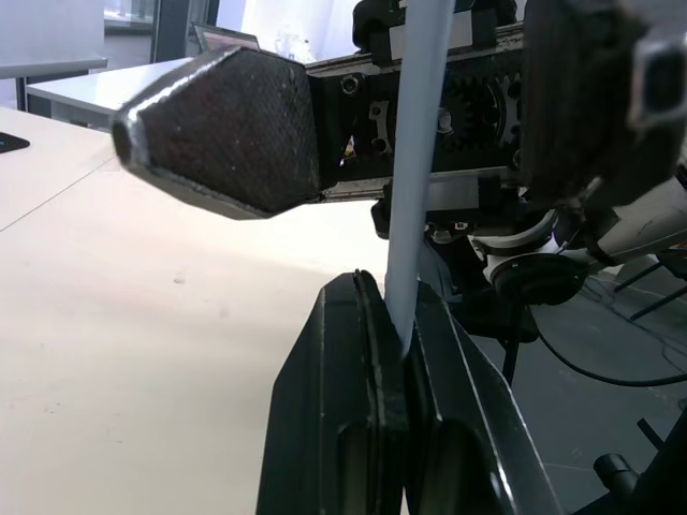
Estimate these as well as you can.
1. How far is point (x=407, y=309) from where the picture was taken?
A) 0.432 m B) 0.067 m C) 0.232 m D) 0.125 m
B
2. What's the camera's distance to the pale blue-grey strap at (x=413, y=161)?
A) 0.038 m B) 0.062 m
B
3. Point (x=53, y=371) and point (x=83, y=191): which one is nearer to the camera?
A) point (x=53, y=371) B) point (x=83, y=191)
A
